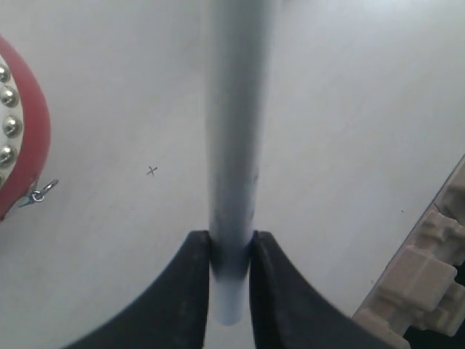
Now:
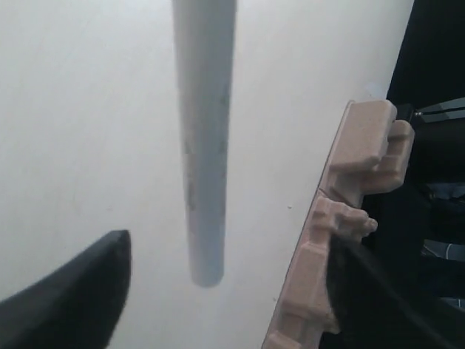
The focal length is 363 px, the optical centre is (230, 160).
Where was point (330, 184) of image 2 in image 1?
[445, 202]
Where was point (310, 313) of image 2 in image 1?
[404, 301]
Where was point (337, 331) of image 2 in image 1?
[424, 328]
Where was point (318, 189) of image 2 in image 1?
[433, 204]
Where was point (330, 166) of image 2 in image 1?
[449, 186]
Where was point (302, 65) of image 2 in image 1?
[441, 92]
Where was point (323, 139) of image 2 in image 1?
[447, 161]
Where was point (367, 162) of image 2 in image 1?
out of view
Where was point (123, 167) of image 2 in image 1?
[282, 139]
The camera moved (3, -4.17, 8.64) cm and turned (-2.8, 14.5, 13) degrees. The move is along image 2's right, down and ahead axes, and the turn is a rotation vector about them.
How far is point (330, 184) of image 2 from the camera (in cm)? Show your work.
Match in image 1: (445, 202)
Lens distortion: small
Without the rotation = (445, 202) rotated by (2.8, -14.5, -13) degrees = (337, 146)
Shift in y = 146 - 184 = -38 px
Pixels from centre = 146 - 160 = -14 px
Depth = (focal length × move down - pixels from centre × move ahead) / shift = (363 × (-4.17) - (-14) × 8.64) / (-38) = (-1513.71 - (-120.96)) / (-38) = -1392.75 / (-38) = 36.7 cm
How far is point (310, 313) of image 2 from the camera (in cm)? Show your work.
Match in image 1: (404, 301)
Lens distortion: small
Without the rotation = (404, 301) rotated by (2.8, -14.5, -13) degrees = (322, 241)
Shift in y = 241 - 313 = -72 px
Pixels from centre = 241 - 160 = 81 px
Depth = (focal length × move down - pixels from centre × move ahead) / shift = (363 × (-4.17) - 81 × 8.64) / (-72) = (-1513.71 - 699.84) / (-72) = -2213.55 / (-72) = 30.7 cm
